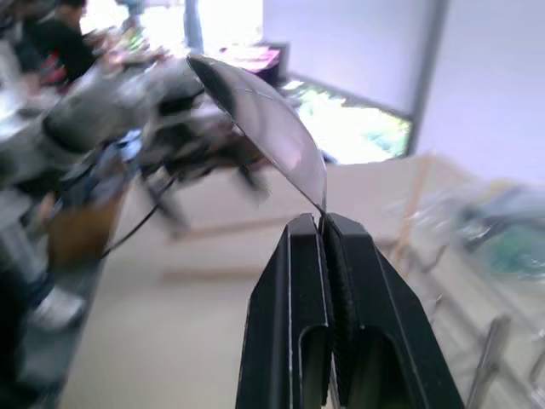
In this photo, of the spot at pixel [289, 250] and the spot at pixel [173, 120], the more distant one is the spot at pixel [173, 120].
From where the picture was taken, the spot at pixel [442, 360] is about 5.7 cm away.
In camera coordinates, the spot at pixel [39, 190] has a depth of 41.7 cm.
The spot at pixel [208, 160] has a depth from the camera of 34.2 cm.
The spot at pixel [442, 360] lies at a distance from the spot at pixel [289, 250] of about 3.5 cm.
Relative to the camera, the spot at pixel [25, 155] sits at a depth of 37.6 cm.
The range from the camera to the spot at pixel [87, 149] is 38.6 cm.
